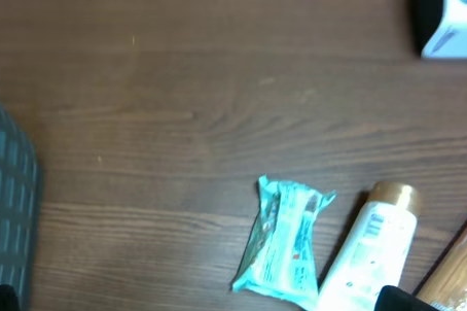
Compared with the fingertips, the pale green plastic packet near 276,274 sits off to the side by 3.2 in to the right.
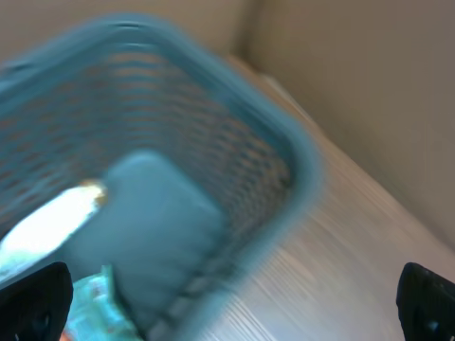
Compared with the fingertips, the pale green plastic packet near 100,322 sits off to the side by 6.8 in to the left.
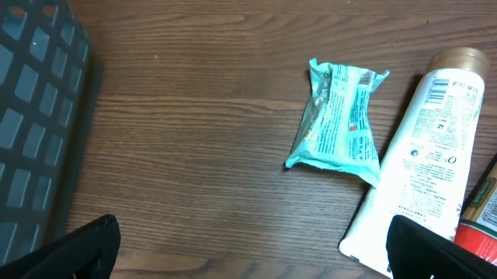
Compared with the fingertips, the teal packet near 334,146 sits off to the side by 2.9 in to the right.
